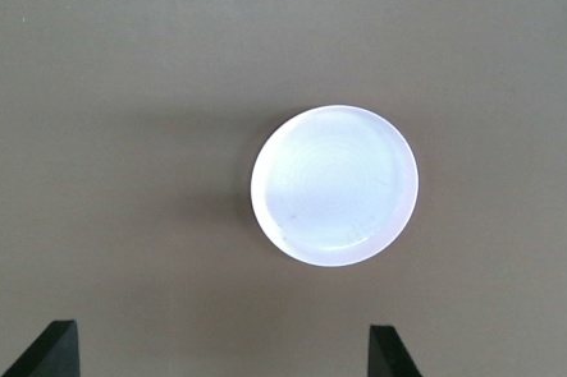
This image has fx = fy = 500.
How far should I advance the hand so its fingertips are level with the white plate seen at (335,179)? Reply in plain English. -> Projected onto the approach axis, the distance from the fingertips to the white plate seen at (335,179) comes to 39.7cm.
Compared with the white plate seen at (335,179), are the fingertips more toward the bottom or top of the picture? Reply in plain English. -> The fingertips are nearer the bottom of the picture than the white plate seen at (335,179).
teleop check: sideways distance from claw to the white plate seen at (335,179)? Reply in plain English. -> To be in line with the white plate seen at (335,179), the fingertips should slide 10.0cm to the right.
